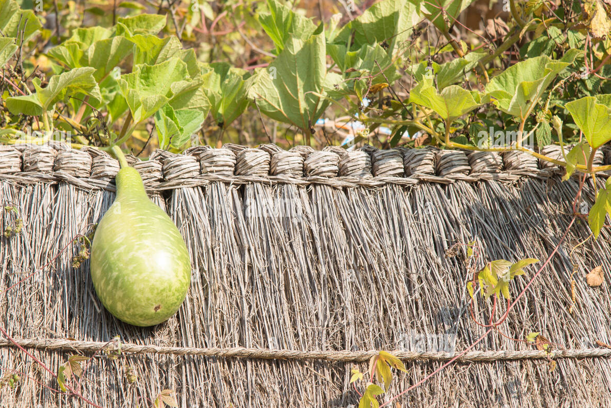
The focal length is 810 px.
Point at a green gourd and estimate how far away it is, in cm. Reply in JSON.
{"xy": [138, 257], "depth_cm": 122.5}
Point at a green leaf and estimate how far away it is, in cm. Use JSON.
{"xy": [293, 84], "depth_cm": 156.4}
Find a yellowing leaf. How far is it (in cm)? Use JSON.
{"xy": [368, 403], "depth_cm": 127.1}
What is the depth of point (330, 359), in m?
1.312
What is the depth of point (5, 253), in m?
1.335
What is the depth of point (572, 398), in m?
1.335
